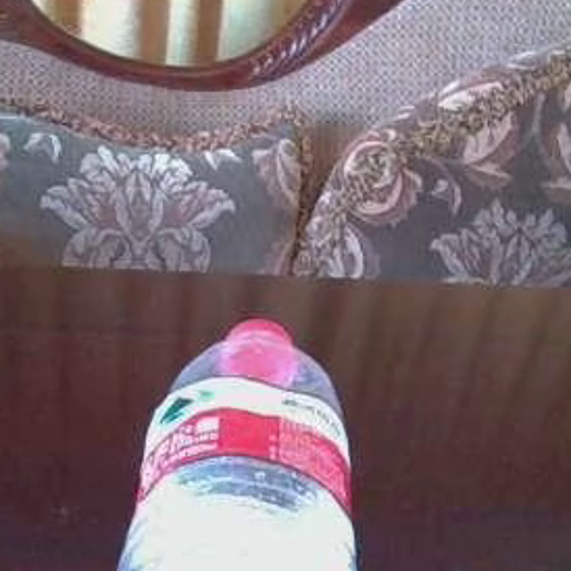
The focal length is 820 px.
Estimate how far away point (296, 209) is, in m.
1.462
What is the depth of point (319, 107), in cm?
155.6
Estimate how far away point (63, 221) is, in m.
1.332
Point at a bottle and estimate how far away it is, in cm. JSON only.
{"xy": [236, 567], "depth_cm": 20.1}
